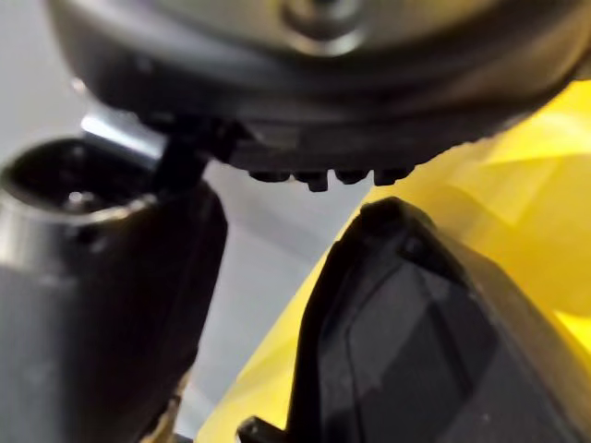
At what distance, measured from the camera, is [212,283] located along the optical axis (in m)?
0.064

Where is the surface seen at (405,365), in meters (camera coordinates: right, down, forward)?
(0.039, 0.052, 0.106)

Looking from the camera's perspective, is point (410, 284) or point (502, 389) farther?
point (410, 284)

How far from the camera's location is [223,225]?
6.5 centimetres

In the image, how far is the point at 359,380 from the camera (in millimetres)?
119

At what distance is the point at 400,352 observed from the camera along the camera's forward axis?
0.358 feet

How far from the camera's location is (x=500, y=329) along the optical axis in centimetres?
6.8

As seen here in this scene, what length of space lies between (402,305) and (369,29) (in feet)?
0.307

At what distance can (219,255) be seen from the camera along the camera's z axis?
0.067 m

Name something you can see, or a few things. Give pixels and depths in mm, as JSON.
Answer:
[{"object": "housing", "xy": [416, 351], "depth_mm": 104}]

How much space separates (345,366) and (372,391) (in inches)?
0.63

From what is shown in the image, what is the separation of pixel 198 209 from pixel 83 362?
0.031m

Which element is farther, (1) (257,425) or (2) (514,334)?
(1) (257,425)

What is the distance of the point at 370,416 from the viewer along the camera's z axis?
110 millimetres

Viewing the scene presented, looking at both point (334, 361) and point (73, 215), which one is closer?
point (73, 215)

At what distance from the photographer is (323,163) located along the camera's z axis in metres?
0.062

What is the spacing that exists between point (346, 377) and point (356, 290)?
0.038 metres

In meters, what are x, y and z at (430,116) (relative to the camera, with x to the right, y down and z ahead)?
(0.021, -0.018, 0.045)
